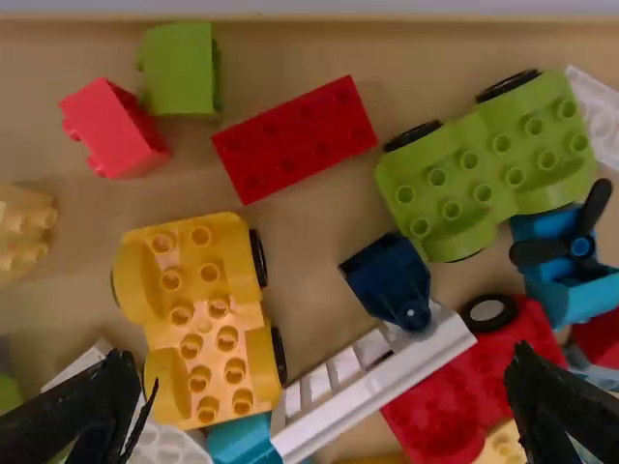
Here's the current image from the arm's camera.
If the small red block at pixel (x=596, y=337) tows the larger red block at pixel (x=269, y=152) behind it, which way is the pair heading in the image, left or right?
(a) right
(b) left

(a) right

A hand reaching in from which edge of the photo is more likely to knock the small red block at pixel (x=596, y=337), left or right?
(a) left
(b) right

(b) right

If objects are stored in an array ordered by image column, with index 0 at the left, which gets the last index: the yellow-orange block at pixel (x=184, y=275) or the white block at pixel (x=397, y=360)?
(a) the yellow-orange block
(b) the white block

(b) the white block

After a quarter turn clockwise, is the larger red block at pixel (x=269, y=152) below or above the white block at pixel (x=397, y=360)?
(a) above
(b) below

(a) above

